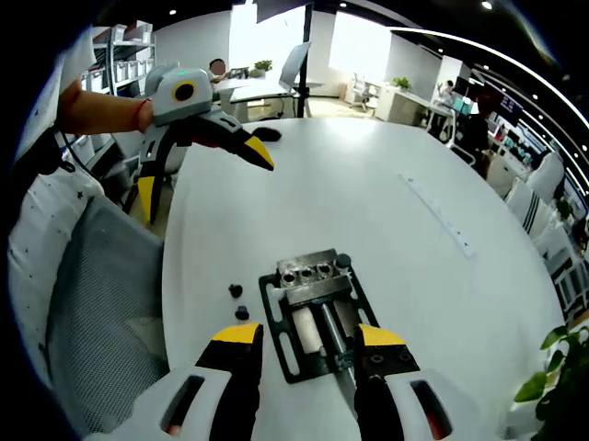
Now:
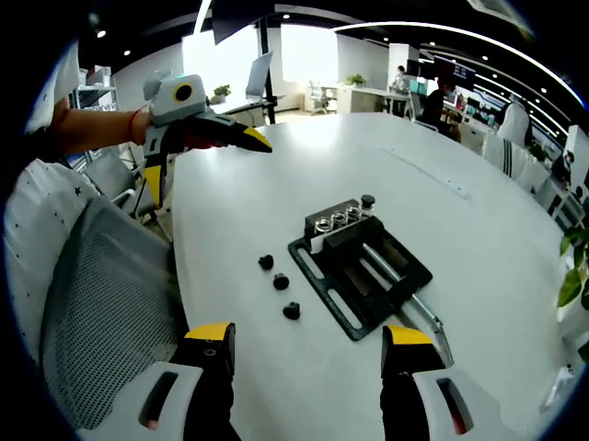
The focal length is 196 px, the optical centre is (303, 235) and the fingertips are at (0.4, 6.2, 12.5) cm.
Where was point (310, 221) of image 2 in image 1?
[281, 267]
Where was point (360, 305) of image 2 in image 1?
[301, 356]
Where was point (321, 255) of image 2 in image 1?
[282, 302]
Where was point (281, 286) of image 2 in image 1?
[241, 317]
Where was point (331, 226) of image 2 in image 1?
[296, 280]
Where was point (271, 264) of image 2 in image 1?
[239, 293]
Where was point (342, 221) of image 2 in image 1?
[309, 277]
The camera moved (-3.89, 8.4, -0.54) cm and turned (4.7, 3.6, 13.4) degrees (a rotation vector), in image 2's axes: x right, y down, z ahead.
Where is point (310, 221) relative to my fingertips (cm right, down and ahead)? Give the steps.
Match in image 1: (281, 267)
Lens distortion: small
Corrected for the turn = (281, 267) rotated by (-4.7, -3.6, -13.4) degrees = (278, 290)
Parallax in y = 290 - 221 = 69 px
Pixels from centre = 290 - 235 = 55 px
Depth = (focal length × move down - pixels from centre × move ahead) / parallax = (196 × 8.4 - 55 × (-0.54)) / 69 = (1646.4 - (-29.7)) / 69 = 1676.1 / 69 = 24.3 cm
Right of the camera = (x - centre x) × depth / focal length = (310 - 303) × 24.3 / 196 = 0.9 cm
Down from the camera = (y - centre y) × depth / focal length = (221 - 235) × 24.3 / 196 = -1.7 cm
From the fingertips = (right, down, depth) - fingertips = (0.9, -1.7, 24.3) - (0.4, 6.2, 12.5) = (0.5, -7.9, 11.8) cm
Between the fingers? no
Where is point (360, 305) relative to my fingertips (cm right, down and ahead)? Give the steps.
Match in image 1: (301, 356)
Lens distortion: too large to triangulate
Estimated depth ≈ 19.4 cm
Right of the camera ≈ 6.0 cm
Down from the camera ≈ 7.4 cm
From the fingertips = (right, down, depth) - fingertips = (6.0, 7.4, 19.4) - (0.4, 6.2, 12.5) = (5.6, 1.2, 6.9) cm
Between the fingers? no
